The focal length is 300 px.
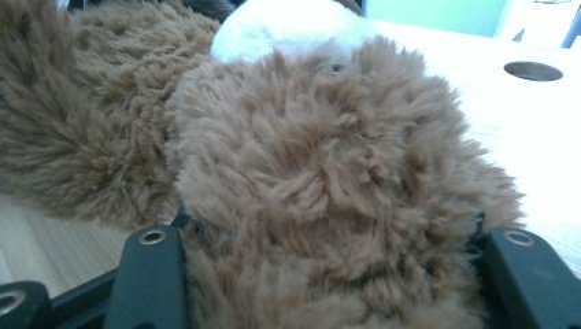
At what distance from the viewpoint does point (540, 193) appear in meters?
0.180

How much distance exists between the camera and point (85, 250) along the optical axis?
0.171m

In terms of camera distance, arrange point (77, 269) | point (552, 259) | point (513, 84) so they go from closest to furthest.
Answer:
1. point (552, 259)
2. point (77, 269)
3. point (513, 84)

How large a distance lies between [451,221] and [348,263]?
0.026 meters

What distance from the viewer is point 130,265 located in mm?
65

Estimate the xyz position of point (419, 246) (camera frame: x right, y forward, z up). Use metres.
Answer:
(0.030, 0.067, -0.018)

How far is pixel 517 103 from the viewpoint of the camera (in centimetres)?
26.1

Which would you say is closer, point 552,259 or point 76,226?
point 552,259

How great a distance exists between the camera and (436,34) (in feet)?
1.338

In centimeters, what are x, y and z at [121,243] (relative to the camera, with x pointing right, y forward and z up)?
(-9.8, 17.2, -4.5)

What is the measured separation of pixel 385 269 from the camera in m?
0.067

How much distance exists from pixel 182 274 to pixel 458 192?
66 mm

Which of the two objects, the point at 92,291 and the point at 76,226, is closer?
the point at 92,291

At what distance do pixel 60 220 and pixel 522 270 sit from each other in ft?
0.745

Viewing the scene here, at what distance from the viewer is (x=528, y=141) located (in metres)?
0.219

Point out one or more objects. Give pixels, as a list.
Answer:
- bear (318,173)

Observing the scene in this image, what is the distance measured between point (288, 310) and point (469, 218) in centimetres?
4.7

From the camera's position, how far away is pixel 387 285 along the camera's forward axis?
0.066 m
